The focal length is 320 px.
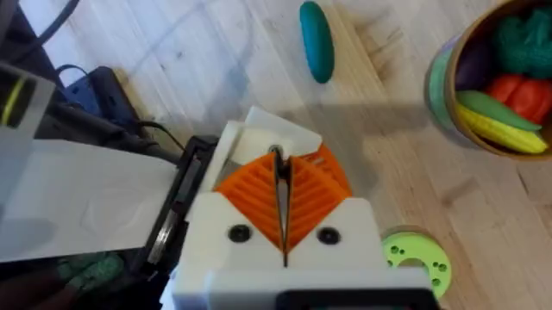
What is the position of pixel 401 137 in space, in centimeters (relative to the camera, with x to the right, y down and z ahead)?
(14.3, -1.6, 37.1)

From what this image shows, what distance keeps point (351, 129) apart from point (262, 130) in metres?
0.189

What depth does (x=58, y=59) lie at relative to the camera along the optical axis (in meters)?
0.410

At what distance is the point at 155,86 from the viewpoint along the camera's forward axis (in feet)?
1.309

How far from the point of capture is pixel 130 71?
401 millimetres

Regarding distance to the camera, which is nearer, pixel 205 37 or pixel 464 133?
pixel 464 133

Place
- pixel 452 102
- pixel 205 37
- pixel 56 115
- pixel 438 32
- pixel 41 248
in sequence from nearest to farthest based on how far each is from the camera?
pixel 41 248
pixel 56 115
pixel 452 102
pixel 438 32
pixel 205 37

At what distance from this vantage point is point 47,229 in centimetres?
14.9

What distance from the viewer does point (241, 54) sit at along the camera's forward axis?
0.382 meters

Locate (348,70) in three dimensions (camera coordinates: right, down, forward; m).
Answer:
(0.080, -0.094, 0.369)

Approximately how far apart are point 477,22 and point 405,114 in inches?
4.98

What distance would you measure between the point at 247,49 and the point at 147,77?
133 millimetres

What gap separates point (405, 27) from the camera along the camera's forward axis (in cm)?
35.6

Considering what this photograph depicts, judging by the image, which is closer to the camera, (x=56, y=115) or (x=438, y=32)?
(x=56, y=115)

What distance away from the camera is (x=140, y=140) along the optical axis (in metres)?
0.228

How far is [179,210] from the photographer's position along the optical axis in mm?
202

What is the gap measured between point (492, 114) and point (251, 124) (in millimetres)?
217
